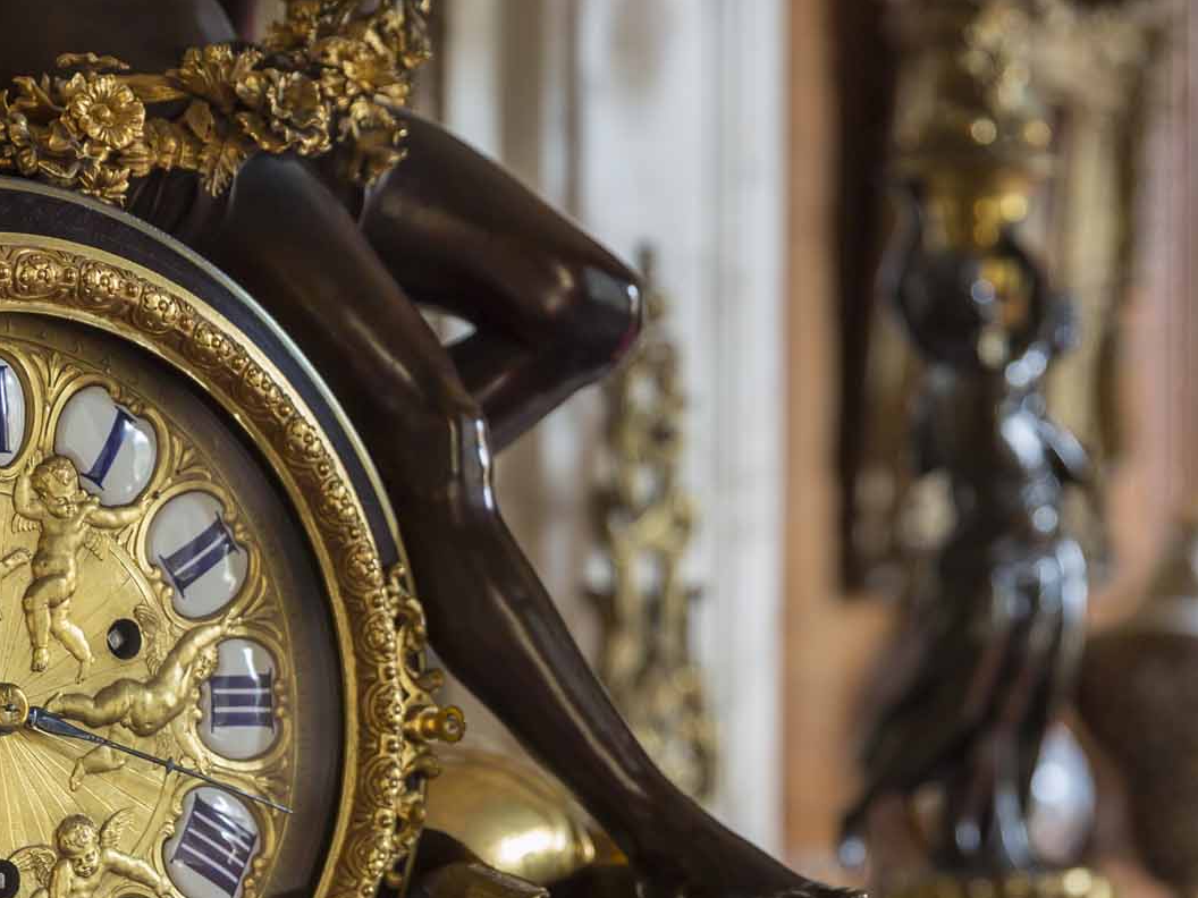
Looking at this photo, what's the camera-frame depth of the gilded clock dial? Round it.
5 feet

